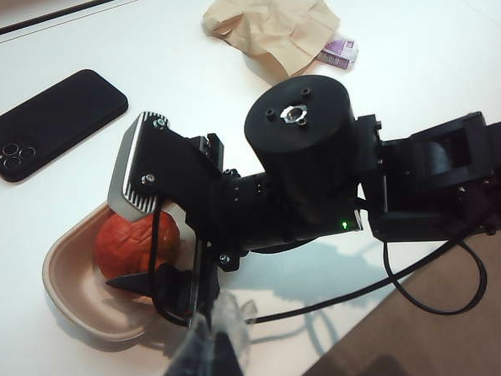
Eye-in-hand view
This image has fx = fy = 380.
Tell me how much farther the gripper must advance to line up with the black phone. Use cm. 34.0 cm
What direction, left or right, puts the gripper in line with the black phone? left
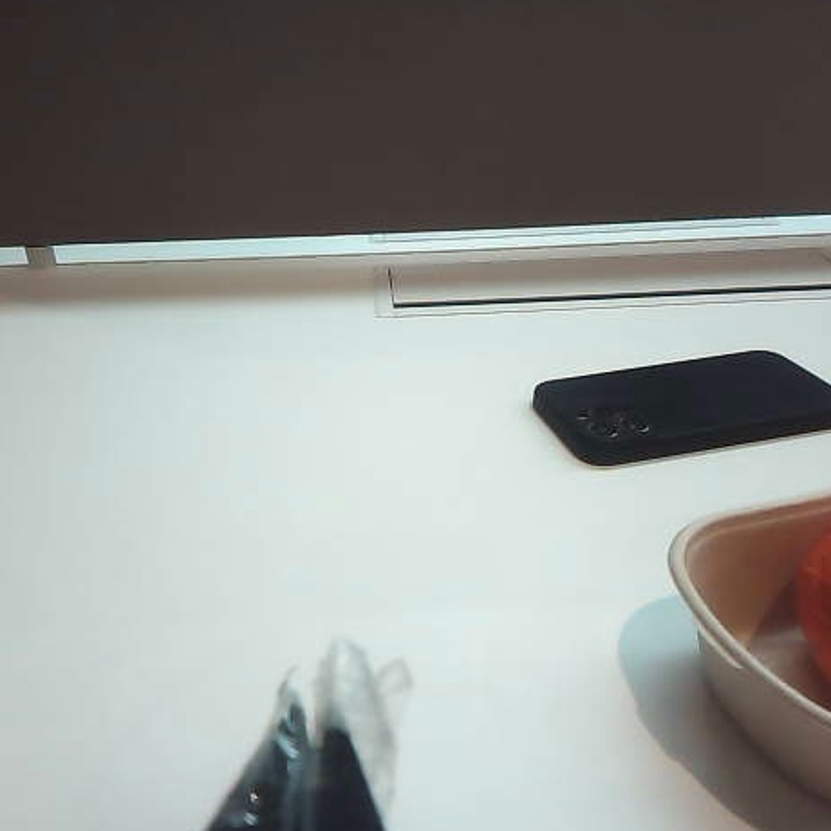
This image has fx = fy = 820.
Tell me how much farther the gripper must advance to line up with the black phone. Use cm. 33.1 cm
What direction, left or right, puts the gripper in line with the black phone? right
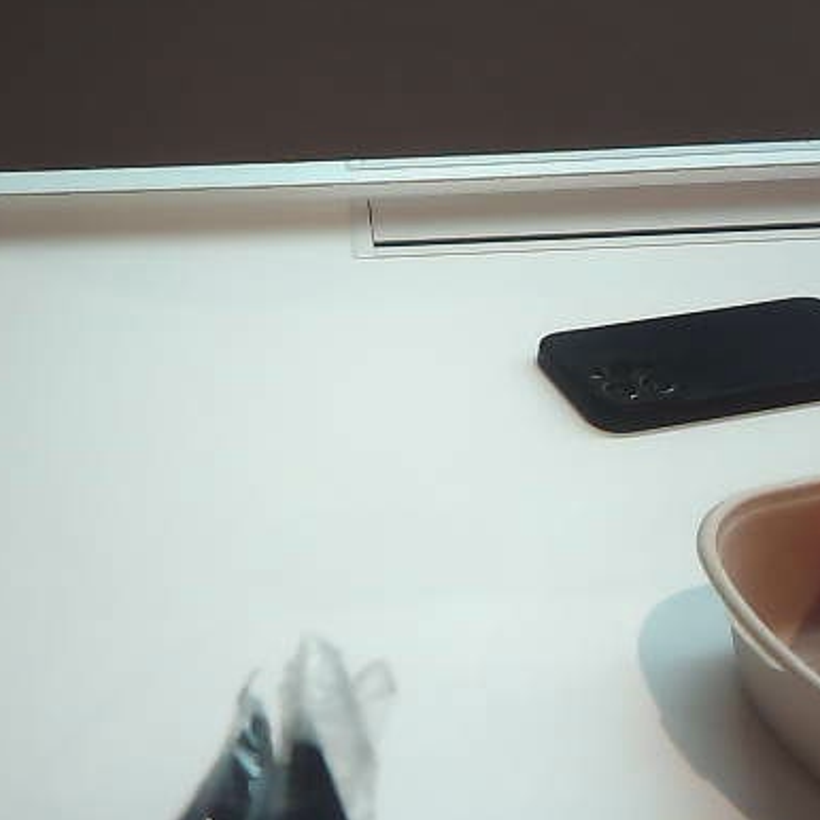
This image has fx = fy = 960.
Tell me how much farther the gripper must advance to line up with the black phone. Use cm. 33.3 cm
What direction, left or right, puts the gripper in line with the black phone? right
